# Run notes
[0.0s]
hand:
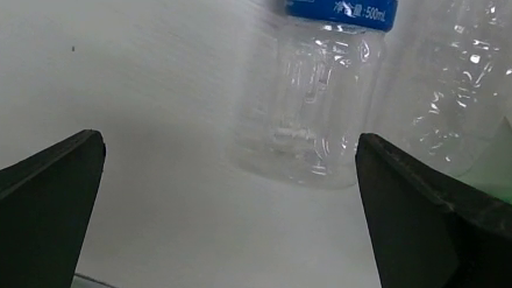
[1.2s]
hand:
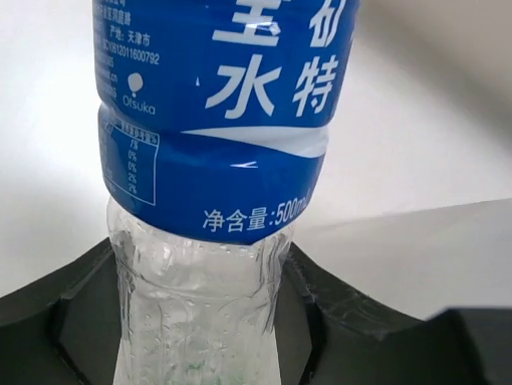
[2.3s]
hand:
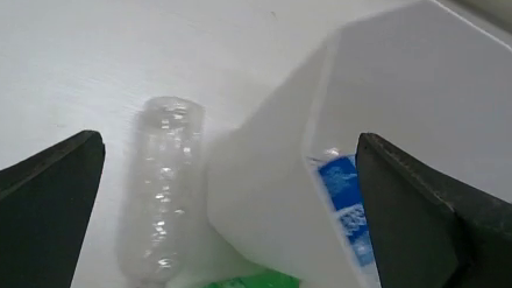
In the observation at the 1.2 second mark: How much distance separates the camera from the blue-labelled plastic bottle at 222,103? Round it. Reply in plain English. Somewhere near 3 inches.
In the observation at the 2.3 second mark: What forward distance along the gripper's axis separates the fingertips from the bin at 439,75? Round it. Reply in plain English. Around 7 inches forward.
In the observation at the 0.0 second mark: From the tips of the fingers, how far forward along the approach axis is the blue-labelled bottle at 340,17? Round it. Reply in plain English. Roughly 4 inches.
